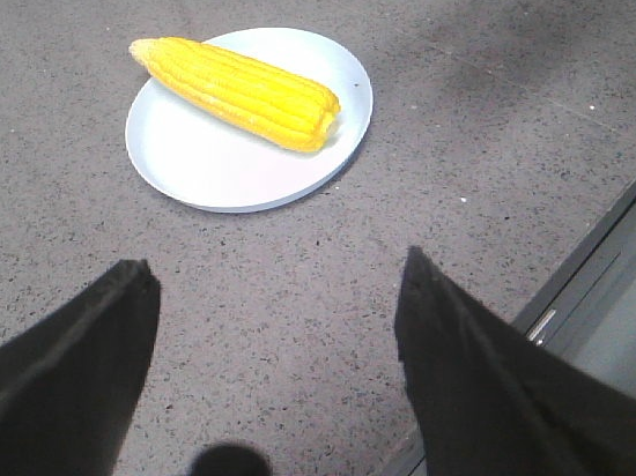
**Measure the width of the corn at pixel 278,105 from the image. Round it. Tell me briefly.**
The span of the corn at pixel 278,105 from edge to edge is 5cm.

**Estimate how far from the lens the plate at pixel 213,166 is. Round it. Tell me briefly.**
The camera sees the plate at pixel 213,166 at a depth of 40cm.

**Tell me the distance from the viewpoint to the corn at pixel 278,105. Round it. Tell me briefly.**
The camera is separated from the corn at pixel 278,105 by 38cm.

